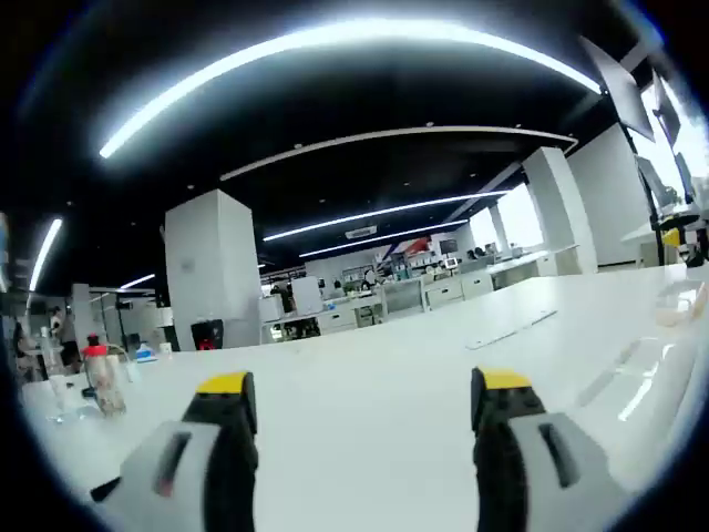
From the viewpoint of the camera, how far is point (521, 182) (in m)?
4.49

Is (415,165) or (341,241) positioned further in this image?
(341,241)

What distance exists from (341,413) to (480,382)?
301 mm

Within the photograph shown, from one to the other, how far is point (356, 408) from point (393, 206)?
480.7cm

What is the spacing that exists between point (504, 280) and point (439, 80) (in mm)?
2925

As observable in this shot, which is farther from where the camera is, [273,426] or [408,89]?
[408,89]

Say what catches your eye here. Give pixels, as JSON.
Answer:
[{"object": "red cap", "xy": [96, 350]}]

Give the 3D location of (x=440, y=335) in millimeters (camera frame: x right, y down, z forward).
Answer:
(234, 204, 630)

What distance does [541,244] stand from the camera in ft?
13.68

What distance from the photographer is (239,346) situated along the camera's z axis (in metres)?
1.46

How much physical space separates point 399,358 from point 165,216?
12.286ft

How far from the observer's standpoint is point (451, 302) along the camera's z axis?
2.34 m

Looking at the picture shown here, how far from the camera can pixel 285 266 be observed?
4.86 meters

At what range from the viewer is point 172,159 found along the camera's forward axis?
182.3 centimetres

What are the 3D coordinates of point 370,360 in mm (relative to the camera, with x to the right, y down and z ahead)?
(27, 245, 563)

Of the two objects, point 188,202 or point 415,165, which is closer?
point 188,202

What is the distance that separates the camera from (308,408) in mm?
349

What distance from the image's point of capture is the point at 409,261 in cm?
485.2
